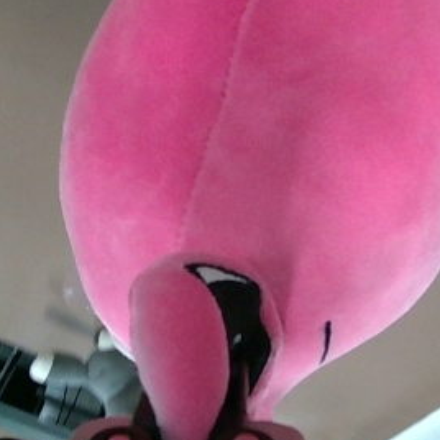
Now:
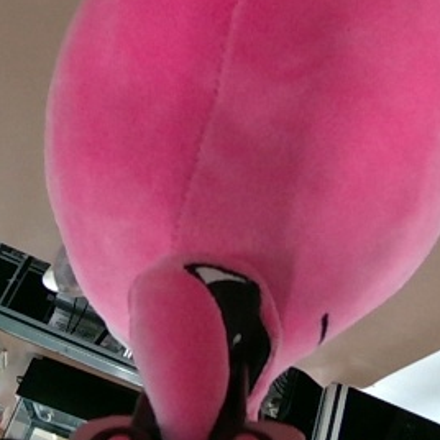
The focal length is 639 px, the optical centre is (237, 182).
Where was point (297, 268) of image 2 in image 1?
moved
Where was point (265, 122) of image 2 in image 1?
moved
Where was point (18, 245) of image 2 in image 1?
[8, 334]
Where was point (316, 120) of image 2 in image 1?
moved
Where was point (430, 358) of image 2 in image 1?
[405, 434]
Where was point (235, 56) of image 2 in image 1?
moved
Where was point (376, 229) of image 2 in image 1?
moved
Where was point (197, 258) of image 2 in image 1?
moved
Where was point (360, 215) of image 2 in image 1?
moved
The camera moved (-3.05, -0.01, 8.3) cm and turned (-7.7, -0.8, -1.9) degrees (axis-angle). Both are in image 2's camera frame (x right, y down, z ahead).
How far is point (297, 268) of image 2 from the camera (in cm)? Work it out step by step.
In image 1: it moved, so can't triangulate
Depth: about 17.5 cm
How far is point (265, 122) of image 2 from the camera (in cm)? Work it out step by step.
In image 1: it moved, so can't triangulate
Depth: about 17.2 cm
